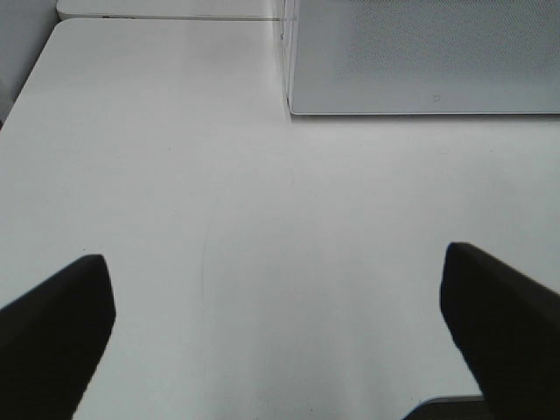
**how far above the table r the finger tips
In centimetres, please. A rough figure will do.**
The tips are 24 cm up.

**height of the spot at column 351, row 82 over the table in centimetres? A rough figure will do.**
Its height is 6 cm.

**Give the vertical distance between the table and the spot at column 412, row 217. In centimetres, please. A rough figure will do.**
Its height is 0 cm.

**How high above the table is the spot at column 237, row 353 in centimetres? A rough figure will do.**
It's 0 cm up.

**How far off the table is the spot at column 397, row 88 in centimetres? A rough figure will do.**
Its height is 5 cm.

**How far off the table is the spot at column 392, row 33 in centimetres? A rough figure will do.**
Its height is 12 cm.

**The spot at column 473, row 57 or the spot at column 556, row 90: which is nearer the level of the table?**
The spot at column 556, row 90 is lower.

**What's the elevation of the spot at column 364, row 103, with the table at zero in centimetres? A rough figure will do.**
Its height is 3 cm.

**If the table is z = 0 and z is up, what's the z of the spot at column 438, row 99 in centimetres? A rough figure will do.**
Its height is 3 cm.

